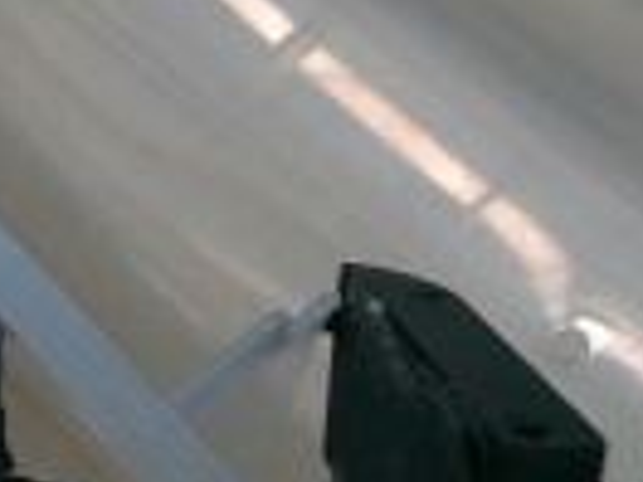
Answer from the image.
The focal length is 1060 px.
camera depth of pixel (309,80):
20.8 cm
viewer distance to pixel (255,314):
18.9 cm
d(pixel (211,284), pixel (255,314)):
0.9 cm
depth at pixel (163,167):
19.8 cm
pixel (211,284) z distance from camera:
19.0 cm
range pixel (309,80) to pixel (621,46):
5.8 cm
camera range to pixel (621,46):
21.8 cm
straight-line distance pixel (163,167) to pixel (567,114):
7.5 cm
